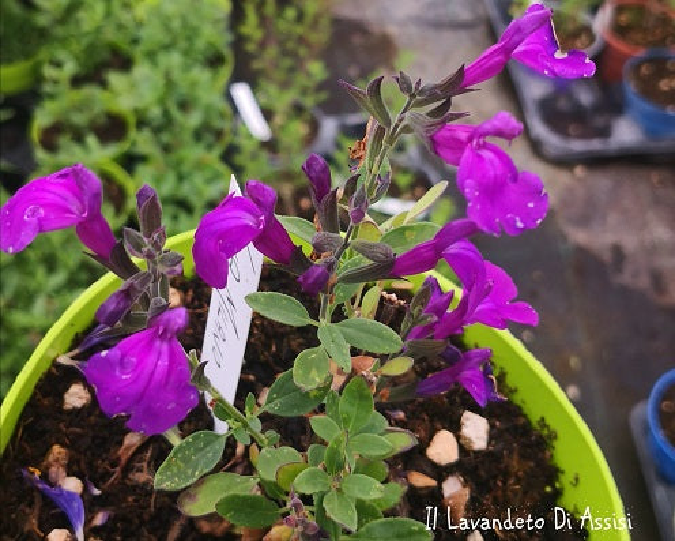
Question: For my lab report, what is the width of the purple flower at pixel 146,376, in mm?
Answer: 27 millimeters

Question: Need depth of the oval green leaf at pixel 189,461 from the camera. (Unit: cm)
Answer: 33.3 centimeters

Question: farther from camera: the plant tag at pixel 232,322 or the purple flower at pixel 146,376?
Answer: The plant tag

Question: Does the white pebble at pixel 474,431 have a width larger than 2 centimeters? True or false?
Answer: False

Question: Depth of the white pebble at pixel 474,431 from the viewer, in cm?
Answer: 40.3 centimeters

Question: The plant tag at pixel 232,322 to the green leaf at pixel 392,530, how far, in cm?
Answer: 7.4 centimeters

